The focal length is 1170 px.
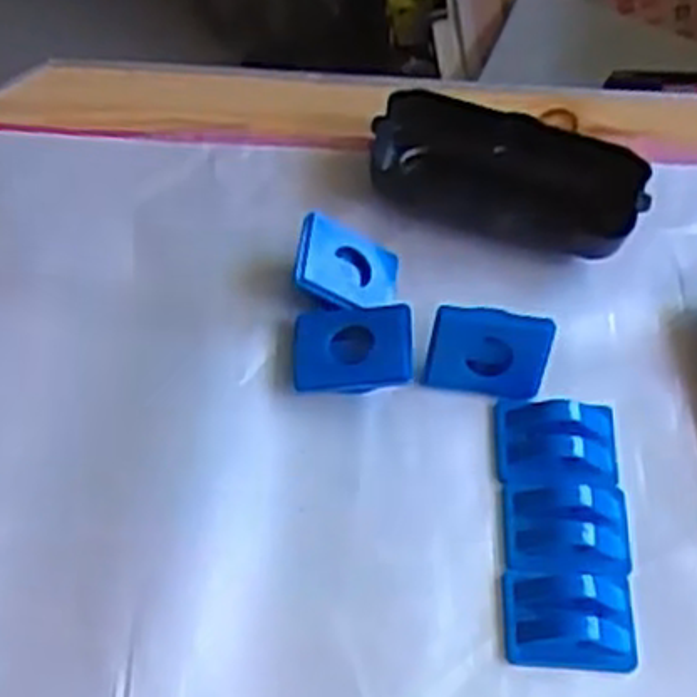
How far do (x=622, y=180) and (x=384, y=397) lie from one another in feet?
0.45

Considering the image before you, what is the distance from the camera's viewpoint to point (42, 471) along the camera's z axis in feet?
1.34

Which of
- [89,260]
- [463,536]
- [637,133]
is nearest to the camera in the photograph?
[463,536]

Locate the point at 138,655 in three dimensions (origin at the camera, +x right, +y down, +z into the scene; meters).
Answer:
(-0.070, 0.102, 0.377)

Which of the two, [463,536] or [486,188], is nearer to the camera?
[463,536]

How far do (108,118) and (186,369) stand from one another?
138 millimetres

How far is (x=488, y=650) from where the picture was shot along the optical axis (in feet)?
1.30

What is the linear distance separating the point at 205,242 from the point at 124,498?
119mm

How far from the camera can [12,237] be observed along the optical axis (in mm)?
469

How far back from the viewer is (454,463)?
0.44 meters

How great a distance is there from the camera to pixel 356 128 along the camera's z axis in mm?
523

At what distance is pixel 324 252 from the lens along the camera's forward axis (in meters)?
0.46

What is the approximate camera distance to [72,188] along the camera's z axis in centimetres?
48.8

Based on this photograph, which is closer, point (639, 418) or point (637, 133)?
point (639, 418)

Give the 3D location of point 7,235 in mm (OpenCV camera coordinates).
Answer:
(-139, -46, 470)

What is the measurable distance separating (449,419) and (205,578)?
4.51 inches

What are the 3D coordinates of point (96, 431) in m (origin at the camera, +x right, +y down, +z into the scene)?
(-0.093, 0.031, 0.424)

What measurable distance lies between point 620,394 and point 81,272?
8.53 inches

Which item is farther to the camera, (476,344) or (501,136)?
(501,136)

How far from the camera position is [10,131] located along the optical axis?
1.647 feet

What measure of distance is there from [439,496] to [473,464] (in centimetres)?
2.0

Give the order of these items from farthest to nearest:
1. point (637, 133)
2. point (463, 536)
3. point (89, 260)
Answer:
point (637, 133), point (89, 260), point (463, 536)

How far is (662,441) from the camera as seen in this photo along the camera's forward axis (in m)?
0.45
